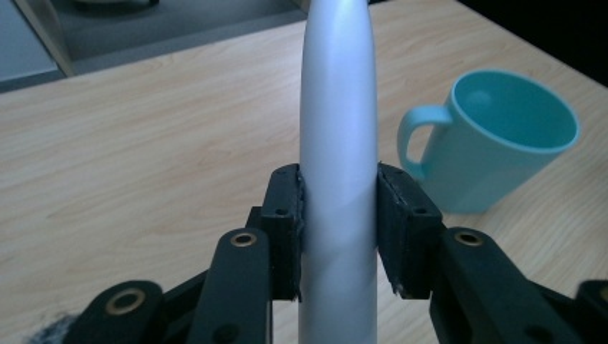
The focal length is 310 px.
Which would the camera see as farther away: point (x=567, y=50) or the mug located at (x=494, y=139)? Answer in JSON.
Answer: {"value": "point (x=567, y=50)"}
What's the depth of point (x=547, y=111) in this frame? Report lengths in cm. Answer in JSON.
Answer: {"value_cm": 23.5}
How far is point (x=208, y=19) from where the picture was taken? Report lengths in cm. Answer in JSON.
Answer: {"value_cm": 149.7}
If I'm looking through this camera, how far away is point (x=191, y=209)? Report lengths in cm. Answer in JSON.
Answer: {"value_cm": 26.5}
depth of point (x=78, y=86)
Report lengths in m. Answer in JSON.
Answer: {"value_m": 0.346}
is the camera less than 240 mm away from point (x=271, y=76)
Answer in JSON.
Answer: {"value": false}
